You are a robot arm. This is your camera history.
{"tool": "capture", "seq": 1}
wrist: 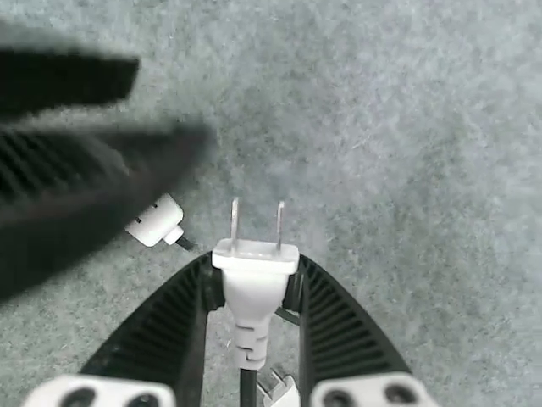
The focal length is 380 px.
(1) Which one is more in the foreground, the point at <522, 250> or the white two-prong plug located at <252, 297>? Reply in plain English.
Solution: That's the white two-prong plug located at <252, 297>.
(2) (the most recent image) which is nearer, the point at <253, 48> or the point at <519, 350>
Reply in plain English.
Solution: It's the point at <253, 48>.
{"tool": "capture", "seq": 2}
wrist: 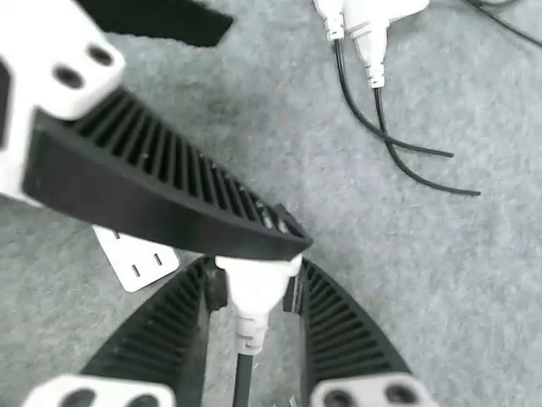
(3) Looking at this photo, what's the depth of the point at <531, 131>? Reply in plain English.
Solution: Somewhere near 0.316 meters.
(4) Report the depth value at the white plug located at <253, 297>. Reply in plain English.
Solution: It's about 0.118 meters away.
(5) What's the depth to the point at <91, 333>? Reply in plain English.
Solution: About 0.217 meters.
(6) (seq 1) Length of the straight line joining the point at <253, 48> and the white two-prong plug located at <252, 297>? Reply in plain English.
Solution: That's roughly 0.172 meters.
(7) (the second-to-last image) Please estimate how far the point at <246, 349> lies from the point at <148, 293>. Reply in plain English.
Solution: About 0.128 meters, straight-line.
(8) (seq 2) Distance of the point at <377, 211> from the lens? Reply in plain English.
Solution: 0.272 meters, roughly.
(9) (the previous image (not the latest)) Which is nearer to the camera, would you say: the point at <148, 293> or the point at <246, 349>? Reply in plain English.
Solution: The point at <246, 349> sits closer.
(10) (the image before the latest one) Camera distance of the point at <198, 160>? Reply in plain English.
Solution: The depth is 0.241 meters.
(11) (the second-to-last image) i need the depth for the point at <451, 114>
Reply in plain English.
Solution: About 0.269 meters.
